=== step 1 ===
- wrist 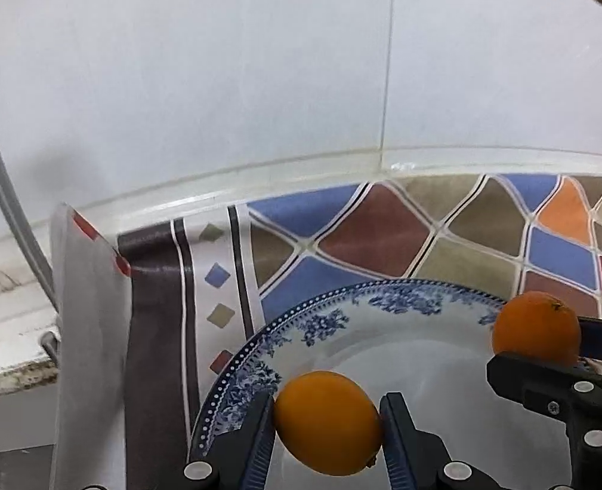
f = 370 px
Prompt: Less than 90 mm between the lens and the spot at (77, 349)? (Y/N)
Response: N

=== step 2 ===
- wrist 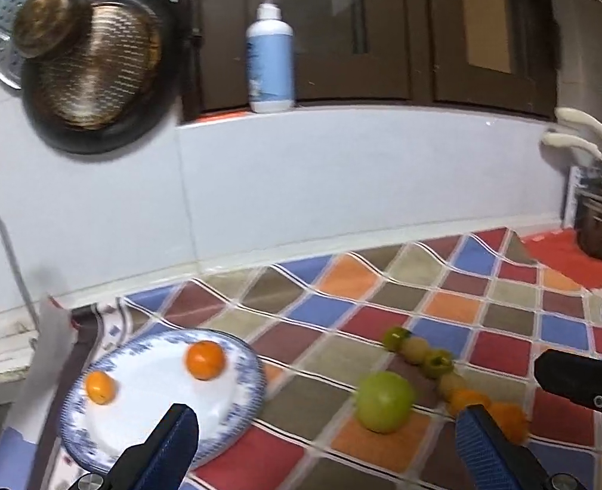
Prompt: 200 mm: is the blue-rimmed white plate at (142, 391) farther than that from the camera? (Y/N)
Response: Y

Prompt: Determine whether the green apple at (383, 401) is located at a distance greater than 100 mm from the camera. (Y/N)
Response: Y

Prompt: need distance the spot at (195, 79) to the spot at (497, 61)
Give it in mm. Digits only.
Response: 546

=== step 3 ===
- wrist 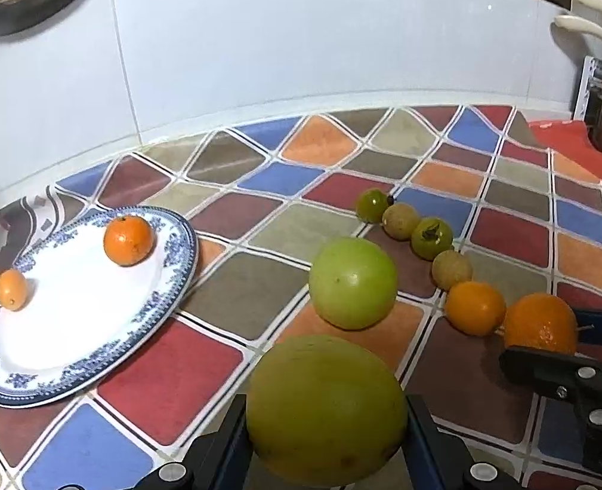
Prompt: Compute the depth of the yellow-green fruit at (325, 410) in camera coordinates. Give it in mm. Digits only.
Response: 85

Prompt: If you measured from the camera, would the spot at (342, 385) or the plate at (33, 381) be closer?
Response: spot at (342, 385)

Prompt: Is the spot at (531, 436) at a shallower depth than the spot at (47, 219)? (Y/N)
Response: Y

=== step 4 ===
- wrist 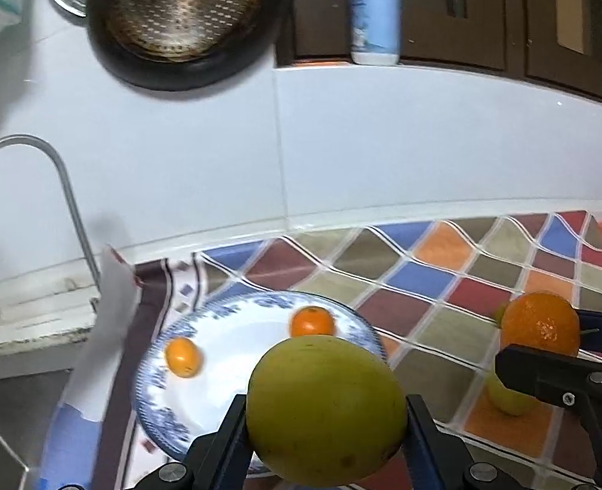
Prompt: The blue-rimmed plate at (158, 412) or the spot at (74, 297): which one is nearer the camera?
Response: blue-rimmed plate at (158, 412)

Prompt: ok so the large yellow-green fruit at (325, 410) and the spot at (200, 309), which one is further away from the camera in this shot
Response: spot at (200, 309)

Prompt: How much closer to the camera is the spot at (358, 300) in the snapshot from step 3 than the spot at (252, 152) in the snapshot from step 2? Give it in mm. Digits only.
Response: 286

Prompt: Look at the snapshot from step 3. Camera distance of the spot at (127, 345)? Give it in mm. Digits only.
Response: 188

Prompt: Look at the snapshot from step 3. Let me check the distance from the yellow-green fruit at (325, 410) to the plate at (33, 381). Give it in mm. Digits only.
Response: 200

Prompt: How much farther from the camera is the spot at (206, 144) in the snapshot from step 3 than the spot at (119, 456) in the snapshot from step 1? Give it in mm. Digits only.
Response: 248

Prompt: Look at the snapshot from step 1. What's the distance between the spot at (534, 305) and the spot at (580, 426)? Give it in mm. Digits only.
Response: 58

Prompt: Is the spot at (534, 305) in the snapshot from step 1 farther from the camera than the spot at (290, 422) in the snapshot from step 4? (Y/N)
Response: Y

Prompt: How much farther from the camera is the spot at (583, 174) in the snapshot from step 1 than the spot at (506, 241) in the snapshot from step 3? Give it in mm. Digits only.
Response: 49

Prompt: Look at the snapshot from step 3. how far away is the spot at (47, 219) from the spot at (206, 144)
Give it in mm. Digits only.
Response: 211

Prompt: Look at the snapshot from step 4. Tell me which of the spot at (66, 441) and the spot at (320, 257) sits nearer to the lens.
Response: spot at (66, 441)

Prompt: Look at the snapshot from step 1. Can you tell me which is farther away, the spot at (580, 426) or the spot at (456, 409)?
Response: spot at (456, 409)

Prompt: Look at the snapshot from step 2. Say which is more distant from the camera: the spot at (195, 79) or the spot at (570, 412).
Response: spot at (195, 79)

